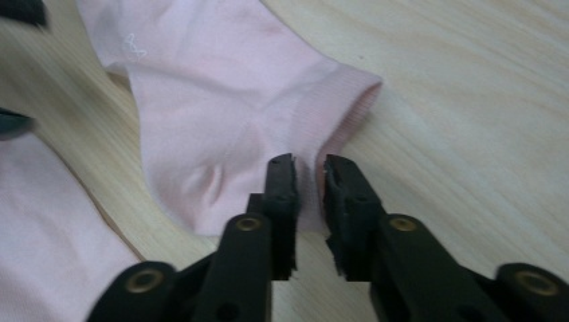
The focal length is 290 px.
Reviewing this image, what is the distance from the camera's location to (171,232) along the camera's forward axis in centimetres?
12.7

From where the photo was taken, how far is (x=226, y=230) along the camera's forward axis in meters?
0.07

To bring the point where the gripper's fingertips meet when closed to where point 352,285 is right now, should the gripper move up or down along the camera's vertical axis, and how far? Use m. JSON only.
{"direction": "down", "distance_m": 0.042}

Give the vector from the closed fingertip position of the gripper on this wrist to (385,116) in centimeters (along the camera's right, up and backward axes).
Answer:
(3.3, 2.5, -0.8)

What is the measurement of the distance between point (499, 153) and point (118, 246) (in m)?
0.17

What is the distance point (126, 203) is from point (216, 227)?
5.7 cm

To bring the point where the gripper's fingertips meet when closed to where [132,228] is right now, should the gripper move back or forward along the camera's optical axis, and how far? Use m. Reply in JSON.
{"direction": "forward", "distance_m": 0.021}

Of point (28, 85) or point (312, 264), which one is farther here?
point (28, 85)

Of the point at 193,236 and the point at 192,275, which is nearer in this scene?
the point at 192,275

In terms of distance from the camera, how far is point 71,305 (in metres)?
0.13

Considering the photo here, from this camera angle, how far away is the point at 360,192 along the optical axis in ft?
0.25

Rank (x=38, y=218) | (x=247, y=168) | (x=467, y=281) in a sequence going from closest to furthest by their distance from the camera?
(x=467, y=281) < (x=247, y=168) < (x=38, y=218)

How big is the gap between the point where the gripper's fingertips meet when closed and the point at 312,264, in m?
0.04

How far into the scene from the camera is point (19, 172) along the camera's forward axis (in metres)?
0.15

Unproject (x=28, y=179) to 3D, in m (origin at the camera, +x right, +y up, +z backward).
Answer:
(-0.127, -0.009, -0.144)

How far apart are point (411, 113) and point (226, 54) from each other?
86 mm

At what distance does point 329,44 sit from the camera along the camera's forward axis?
0.13 meters

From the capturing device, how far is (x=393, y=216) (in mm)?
74

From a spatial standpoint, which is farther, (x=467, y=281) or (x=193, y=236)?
(x=193, y=236)

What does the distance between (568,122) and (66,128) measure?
0.22 m

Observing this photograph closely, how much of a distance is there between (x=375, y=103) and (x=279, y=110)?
46 mm

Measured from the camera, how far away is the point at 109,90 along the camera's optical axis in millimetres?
145

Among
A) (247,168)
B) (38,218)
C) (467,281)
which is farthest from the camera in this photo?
(38,218)

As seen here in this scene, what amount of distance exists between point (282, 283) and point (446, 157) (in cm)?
8.3

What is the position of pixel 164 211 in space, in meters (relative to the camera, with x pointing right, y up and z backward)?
(-0.052, -0.022, -0.127)

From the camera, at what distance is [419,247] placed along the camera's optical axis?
0.06 metres

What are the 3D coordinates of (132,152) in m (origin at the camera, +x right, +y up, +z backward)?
(-0.072, 0.004, -0.138)
